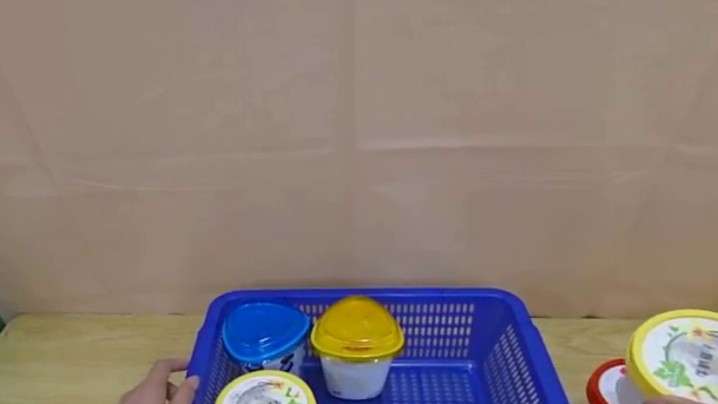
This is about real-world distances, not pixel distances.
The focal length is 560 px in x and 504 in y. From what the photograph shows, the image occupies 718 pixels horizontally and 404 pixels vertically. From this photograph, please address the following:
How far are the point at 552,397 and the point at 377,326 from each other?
17.7cm

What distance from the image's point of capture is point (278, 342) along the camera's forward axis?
0.566m

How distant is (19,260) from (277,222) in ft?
1.123

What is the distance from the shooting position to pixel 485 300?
63.4cm

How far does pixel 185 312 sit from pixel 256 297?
203 millimetres

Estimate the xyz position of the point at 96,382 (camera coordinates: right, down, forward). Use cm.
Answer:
(-32.1, 24.4, 62.8)

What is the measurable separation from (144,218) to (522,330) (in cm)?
43.7

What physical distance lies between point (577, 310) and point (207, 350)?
0.482m

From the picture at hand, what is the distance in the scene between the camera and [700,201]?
2.130 ft

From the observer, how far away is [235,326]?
0.569 metres

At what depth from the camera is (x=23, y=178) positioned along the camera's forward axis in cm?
58.4

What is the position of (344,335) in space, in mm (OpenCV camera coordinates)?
(-14, 153, 562)

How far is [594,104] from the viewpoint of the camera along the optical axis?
568mm

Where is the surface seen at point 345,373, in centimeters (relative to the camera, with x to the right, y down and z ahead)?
(-1.4, 20.8, 58.8)

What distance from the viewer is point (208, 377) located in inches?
20.49

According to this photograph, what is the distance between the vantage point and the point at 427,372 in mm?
649

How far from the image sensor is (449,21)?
1.673 ft
